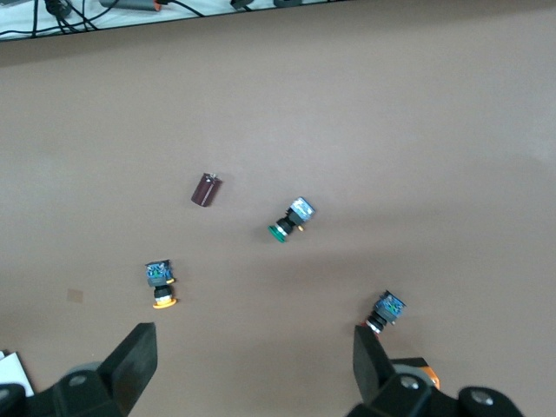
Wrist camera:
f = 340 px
- lens-to-spot at pixel (427, 307) distance: 0.571 metres
- the spot at pixel (440, 282) camera distance: 0.566 metres
- depth reading for the spot at pixel (294, 69): 0.550 metres
- the spot at pixel (152, 49) distance from the spot at pixel (440, 282): 0.627 metres
